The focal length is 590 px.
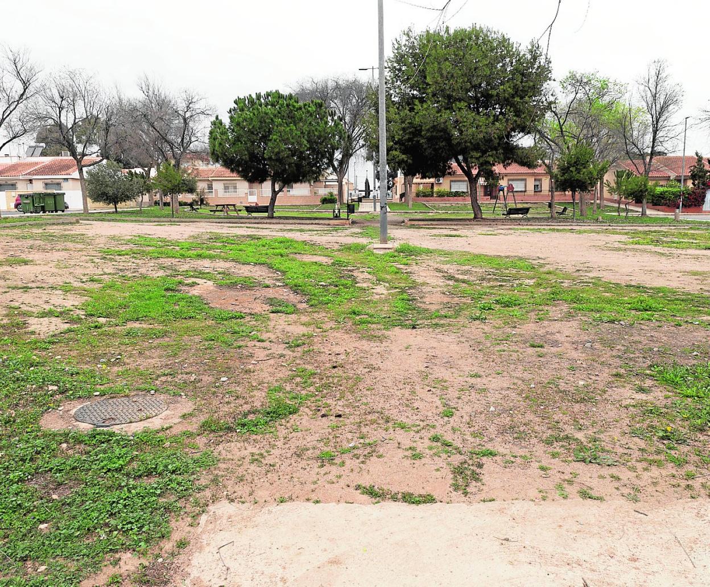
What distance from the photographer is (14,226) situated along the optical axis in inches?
961

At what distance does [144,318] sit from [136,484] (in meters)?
4.65

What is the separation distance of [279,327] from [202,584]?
195 inches

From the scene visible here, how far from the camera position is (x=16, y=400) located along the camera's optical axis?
194 inches

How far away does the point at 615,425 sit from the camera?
14.7 feet

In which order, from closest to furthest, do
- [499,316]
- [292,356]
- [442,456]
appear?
[442,456] → [292,356] → [499,316]

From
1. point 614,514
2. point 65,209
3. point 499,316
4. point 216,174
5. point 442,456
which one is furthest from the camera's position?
point 216,174

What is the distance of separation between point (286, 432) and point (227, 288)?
20.4 ft

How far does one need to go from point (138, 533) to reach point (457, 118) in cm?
2870

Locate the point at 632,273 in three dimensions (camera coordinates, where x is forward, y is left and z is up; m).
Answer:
(12.34, -5.84, 0.41)

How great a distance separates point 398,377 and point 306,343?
5.25 ft

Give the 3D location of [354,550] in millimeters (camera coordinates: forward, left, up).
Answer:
(3041, 4, -1331)

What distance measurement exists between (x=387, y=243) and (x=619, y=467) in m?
14.3

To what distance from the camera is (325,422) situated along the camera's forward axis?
4.65m

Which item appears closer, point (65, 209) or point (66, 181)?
point (65, 209)

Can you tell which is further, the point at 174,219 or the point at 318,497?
the point at 174,219

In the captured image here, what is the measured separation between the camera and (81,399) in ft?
16.5

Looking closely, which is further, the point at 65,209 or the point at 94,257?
the point at 65,209

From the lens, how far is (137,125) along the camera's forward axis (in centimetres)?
5328

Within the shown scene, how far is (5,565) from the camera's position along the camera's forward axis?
113 inches

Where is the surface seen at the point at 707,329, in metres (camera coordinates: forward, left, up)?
(7.20, -4.32, -0.44)

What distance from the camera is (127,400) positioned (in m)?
5.03

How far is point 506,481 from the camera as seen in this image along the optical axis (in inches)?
146
